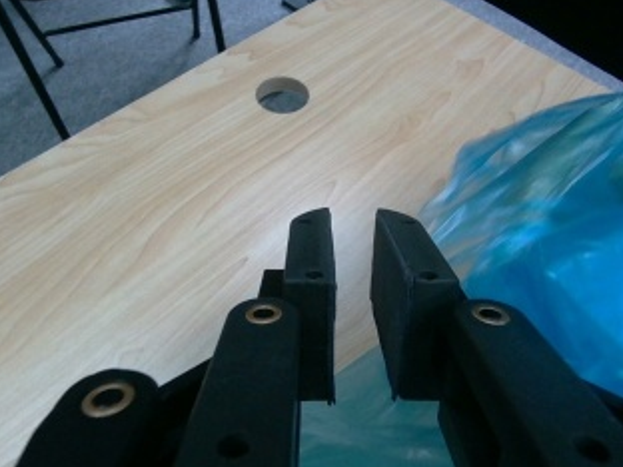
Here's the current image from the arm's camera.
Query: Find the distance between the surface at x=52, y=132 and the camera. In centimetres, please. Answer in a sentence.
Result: The camera is separated from the surface at x=52, y=132 by 116.4 cm.
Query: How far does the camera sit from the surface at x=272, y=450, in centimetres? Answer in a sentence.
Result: The distance from the camera to the surface at x=272, y=450 is 4.7 cm.
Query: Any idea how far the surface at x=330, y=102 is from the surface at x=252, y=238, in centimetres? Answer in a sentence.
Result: The surface at x=330, y=102 and the surface at x=252, y=238 sit about 16.1 cm from each other.
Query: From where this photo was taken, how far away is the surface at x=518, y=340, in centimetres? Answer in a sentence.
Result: In camera coordinates, the surface at x=518, y=340 has a depth of 6.5 cm.
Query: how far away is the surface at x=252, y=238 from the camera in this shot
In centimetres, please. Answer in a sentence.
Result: Looking through the camera, the surface at x=252, y=238 is about 32.6 cm away.
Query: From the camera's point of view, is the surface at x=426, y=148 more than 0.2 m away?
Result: Yes
